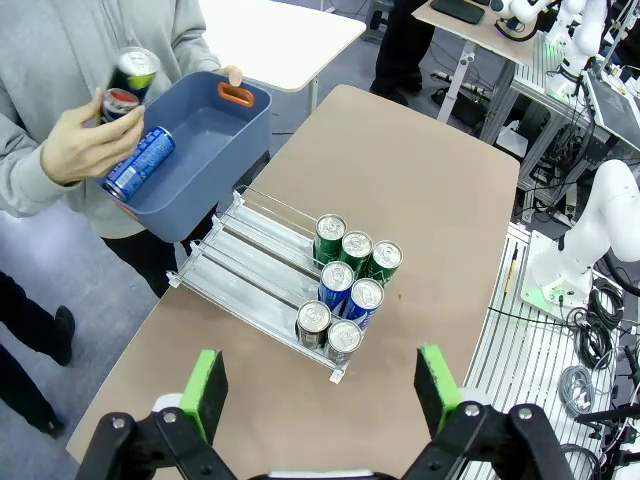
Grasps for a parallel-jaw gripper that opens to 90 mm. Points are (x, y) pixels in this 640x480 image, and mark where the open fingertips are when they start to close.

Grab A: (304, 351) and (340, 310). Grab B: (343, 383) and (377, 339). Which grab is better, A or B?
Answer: A

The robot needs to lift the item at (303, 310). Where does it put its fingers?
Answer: [[284, 325], [335, 306]]

